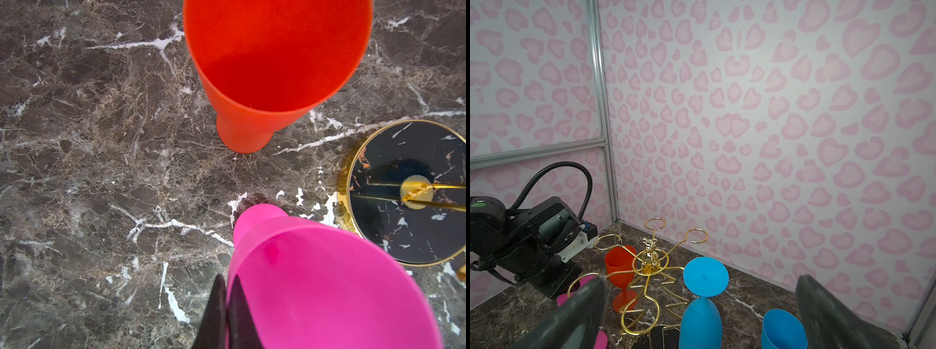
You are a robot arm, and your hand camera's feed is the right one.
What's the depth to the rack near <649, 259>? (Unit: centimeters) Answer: roughly 35.8 cm
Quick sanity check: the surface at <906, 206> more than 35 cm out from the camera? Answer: yes
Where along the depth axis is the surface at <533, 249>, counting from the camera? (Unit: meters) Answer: roughly 0.337 m
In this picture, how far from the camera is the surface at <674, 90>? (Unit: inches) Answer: roughly 29.1 in
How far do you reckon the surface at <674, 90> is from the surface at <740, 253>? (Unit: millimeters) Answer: roughly 644 mm
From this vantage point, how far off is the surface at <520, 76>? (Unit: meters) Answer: roughly 0.632 m
